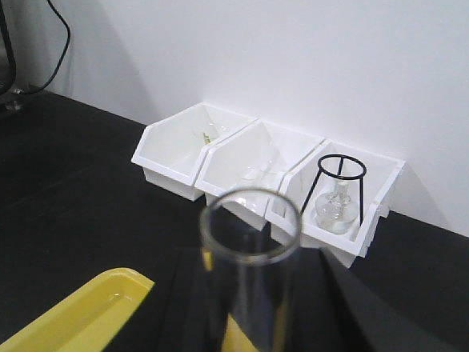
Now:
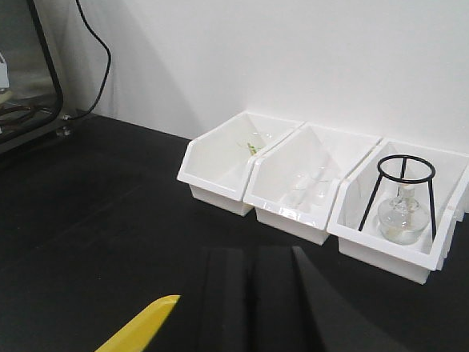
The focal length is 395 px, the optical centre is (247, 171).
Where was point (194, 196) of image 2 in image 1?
[146, 179]
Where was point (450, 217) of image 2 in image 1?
[374, 210]
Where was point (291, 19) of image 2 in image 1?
[252, 20]
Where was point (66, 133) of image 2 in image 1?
[17, 107]
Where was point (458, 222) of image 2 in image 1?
[382, 217]
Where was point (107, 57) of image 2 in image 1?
[66, 34]
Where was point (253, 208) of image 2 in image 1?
[203, 194]
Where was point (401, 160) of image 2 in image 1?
[339, 159]
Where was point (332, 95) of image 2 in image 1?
[284, 95]
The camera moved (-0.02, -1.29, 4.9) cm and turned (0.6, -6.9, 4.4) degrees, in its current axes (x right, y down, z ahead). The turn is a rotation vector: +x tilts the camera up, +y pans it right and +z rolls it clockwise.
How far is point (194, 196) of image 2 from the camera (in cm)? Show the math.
Same point in image 1: (146, 179)
Lens distortion: small
Corrected for the turn = (146, 179) rotated by (-0.6, 6.9, -4.4) degrees = (196, 189)
Disparity in y = 189 - 196 = -7 px, too small to triangulate
Estimated depth: about 81.2 cm
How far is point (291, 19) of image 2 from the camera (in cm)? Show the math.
Same point in image 1: (252, 20)
Lens distortion: small
Corrected for the turn = (252, 20) rotated by (-0.6, 6.9, -4.4) degrees = (288, 22)
Disparity in x = 288 - 291 = -3 px, too small to triangulate
Estimated depth: about 74.2 cm
